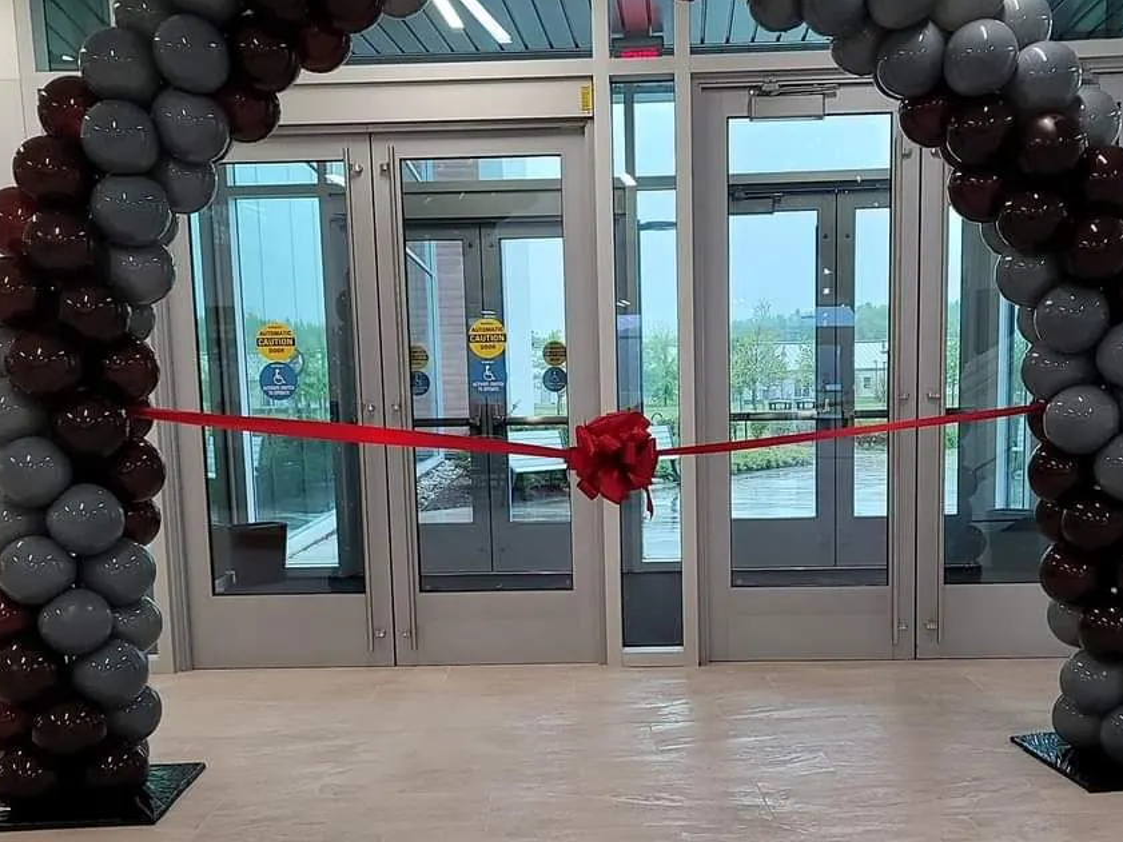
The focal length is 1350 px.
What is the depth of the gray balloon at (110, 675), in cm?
421.9
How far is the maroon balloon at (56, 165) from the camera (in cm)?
396.1
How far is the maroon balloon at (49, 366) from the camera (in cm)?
398.4
